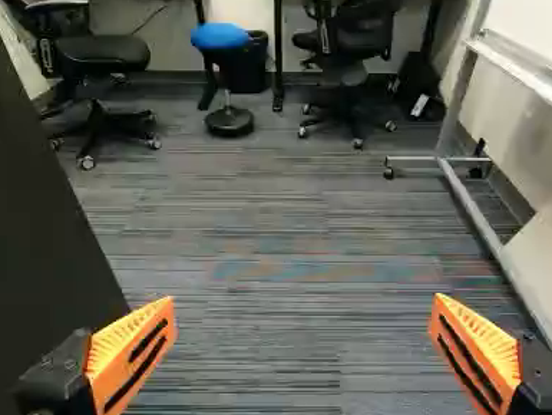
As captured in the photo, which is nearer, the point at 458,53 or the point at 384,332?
the point at 384,332

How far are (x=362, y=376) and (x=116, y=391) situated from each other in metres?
0.986

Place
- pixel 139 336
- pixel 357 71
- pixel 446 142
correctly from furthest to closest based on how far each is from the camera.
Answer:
pixel 357 71
pixel 446 142
pixel 139 336

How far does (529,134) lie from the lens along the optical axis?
4.774 feet

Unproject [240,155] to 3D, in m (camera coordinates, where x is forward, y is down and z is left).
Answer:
(2.020, -0.299, 0.209)

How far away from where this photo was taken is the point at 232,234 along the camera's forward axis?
58.36 inches

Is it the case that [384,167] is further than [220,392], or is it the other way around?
[384,167]

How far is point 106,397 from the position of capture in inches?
5.07

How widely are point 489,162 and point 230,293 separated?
1480 mm

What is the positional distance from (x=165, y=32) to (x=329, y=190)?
2.013 meters

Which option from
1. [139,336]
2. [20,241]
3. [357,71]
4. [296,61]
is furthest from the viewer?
[296,61]

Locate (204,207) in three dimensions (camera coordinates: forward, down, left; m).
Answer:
(1.642, 0.001, 0.341)

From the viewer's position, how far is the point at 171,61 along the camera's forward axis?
2.934 m

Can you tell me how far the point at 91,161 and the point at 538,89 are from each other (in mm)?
1996

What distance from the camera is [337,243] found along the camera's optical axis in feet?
4.649

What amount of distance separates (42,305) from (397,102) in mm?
2612

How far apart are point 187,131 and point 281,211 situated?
1.051 m

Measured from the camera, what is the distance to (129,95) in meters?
2.829

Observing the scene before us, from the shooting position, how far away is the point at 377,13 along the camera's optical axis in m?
1.770

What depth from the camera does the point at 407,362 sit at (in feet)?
3.254

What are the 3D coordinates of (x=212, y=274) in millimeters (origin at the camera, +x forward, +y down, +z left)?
(1303, 258, 242)

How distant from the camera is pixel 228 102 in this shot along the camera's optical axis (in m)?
2.222
